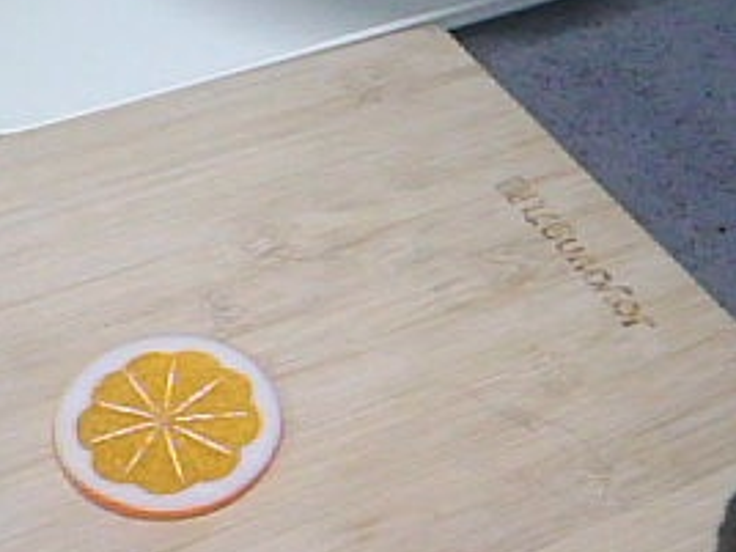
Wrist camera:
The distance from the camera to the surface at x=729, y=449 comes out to 34 cm.
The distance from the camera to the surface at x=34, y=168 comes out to 41 cm.
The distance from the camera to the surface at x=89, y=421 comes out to 34 cm.
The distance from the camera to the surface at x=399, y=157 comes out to 42 cm.
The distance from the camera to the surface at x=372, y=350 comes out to 36 cm.
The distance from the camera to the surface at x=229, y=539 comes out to 32 cm.
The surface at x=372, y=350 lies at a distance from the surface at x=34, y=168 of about 12 cm.
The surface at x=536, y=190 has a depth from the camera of 41 cm.
